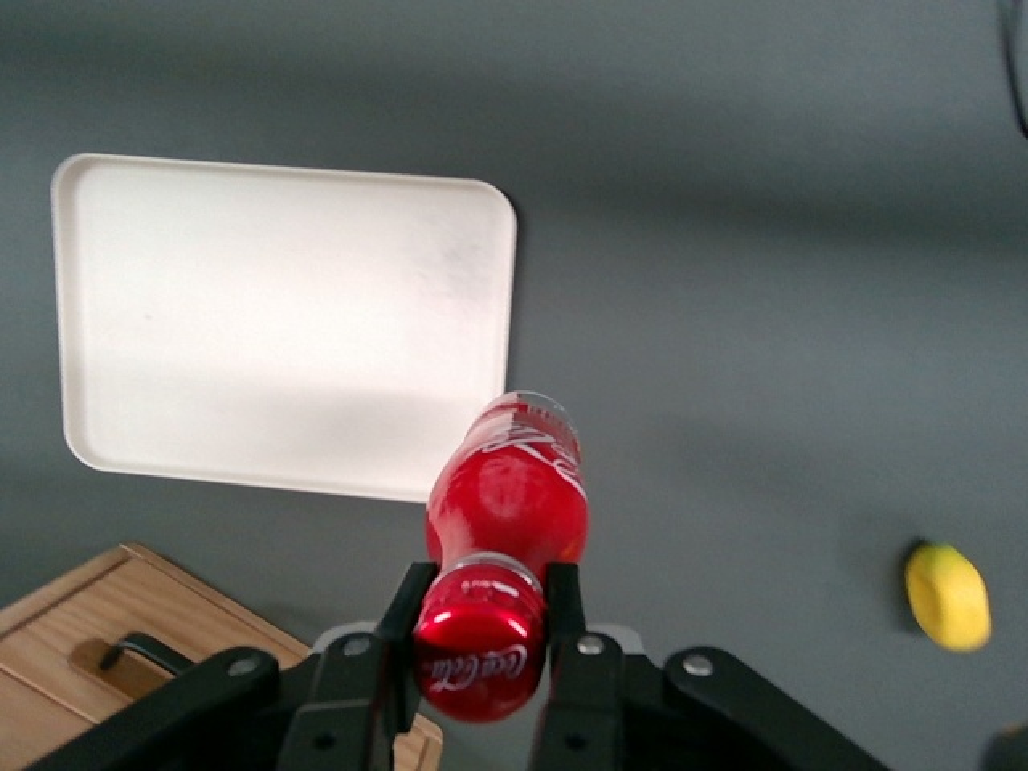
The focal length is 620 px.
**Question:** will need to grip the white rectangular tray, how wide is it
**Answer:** 267 millimetres

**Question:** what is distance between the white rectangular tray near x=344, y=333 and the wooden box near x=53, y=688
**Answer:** 316 millimetres

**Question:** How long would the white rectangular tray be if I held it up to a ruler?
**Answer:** 381 millimetres

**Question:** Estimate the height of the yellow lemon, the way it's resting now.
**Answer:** 46 millimetres

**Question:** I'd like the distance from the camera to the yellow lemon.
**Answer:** 495 millimetres

